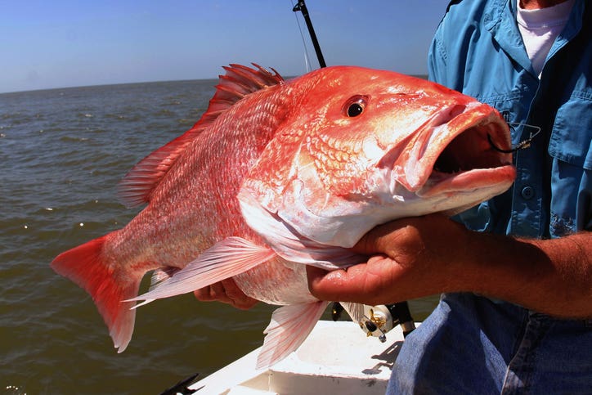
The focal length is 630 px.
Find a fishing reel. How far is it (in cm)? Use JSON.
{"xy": [382, 319], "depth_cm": 99.8}
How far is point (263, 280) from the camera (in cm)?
66.0
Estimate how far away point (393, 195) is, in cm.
49.7
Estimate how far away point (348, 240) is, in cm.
53.8
